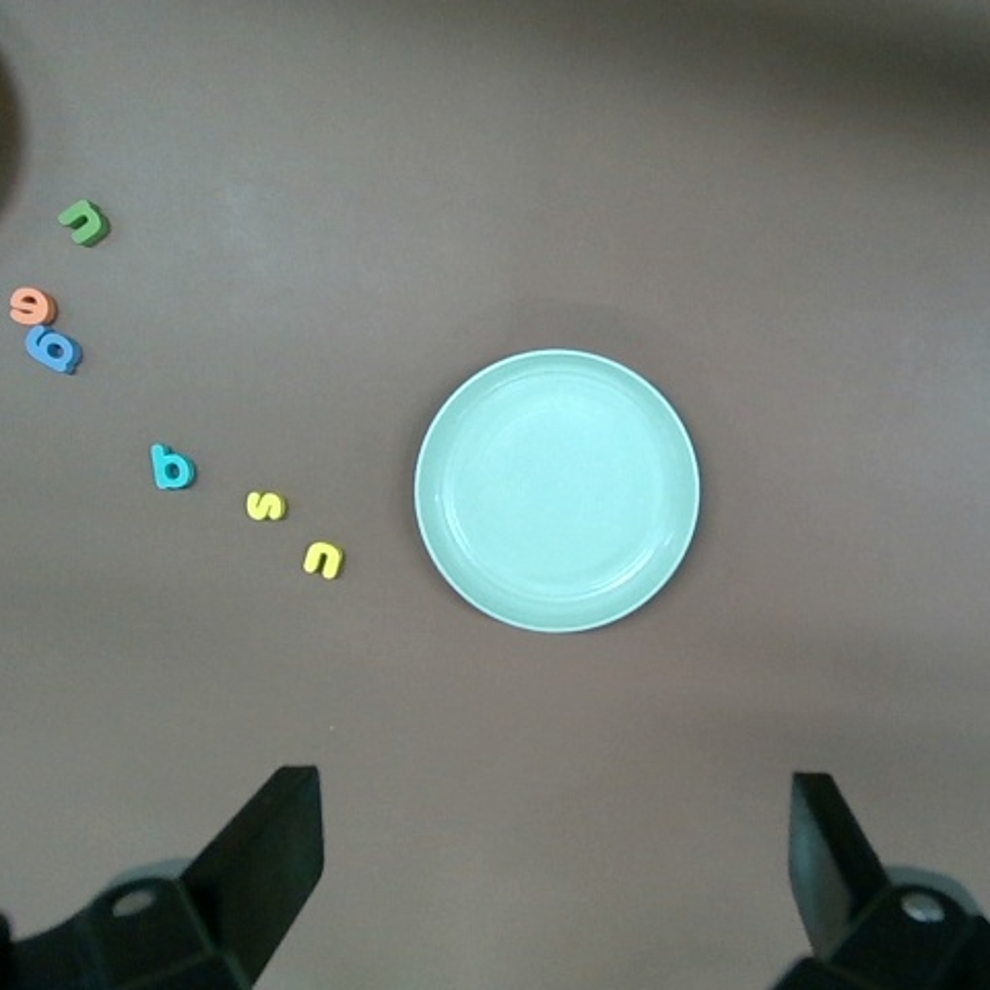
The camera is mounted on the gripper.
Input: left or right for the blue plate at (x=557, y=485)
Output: left
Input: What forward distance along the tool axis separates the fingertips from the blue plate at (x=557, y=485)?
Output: 0.419 meters
